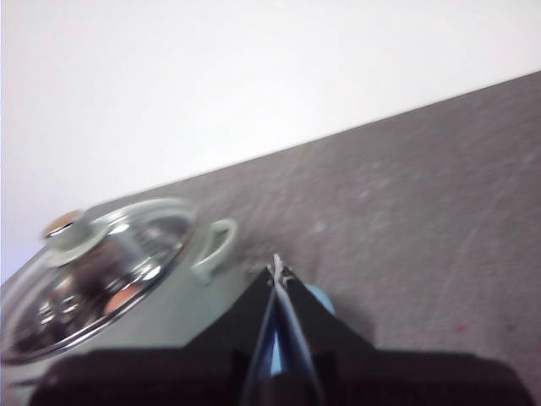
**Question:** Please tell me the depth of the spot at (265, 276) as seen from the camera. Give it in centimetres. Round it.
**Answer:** 12

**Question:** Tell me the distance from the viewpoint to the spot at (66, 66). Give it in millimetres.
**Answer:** 846

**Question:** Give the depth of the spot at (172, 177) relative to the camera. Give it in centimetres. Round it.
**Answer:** 97

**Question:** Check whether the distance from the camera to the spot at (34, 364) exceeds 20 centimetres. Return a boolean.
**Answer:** True

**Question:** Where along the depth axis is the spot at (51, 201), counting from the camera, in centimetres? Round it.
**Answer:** 110

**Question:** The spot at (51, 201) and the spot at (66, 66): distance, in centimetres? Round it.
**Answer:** 43

